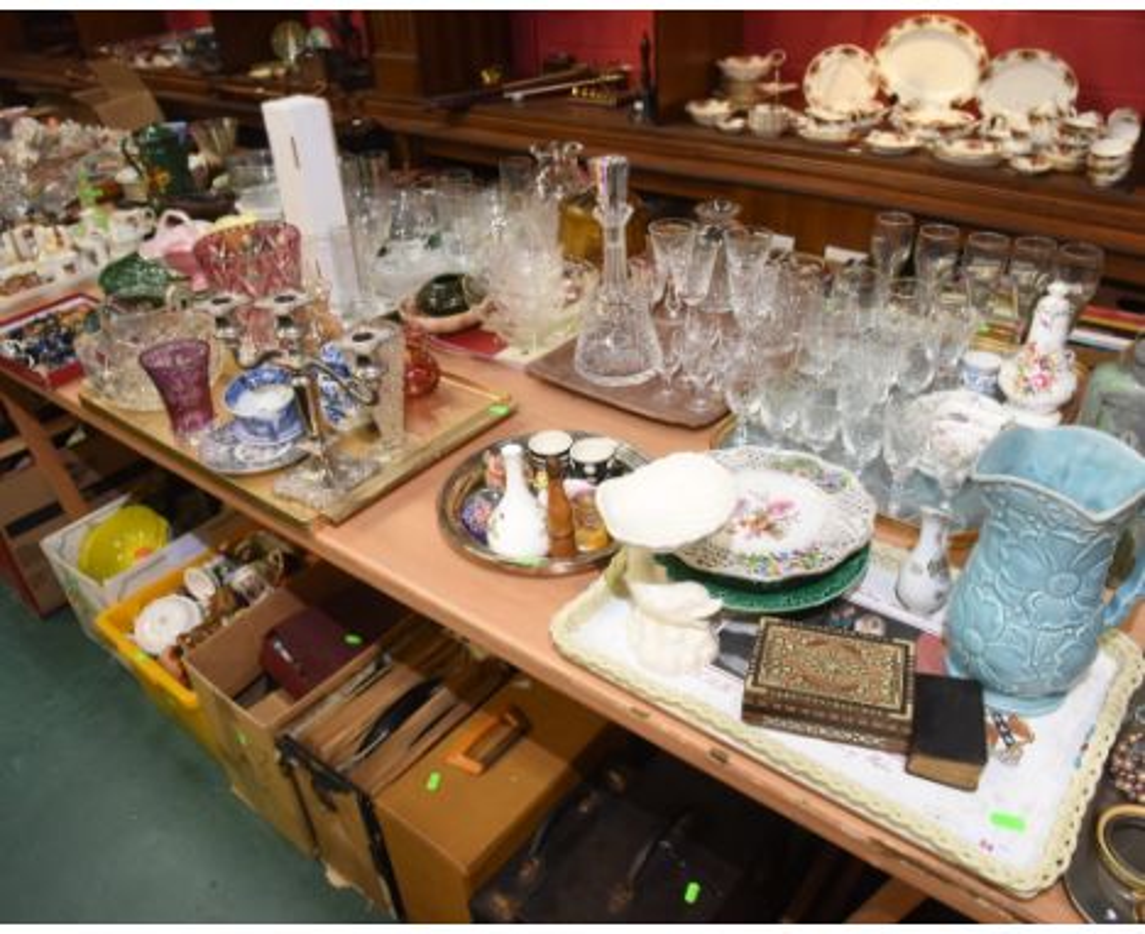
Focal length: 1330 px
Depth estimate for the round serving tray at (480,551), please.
151.4 centimetres
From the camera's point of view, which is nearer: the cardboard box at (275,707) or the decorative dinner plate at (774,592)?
the decorative dinner plate
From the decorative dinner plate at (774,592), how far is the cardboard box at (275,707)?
83.6 centimetres
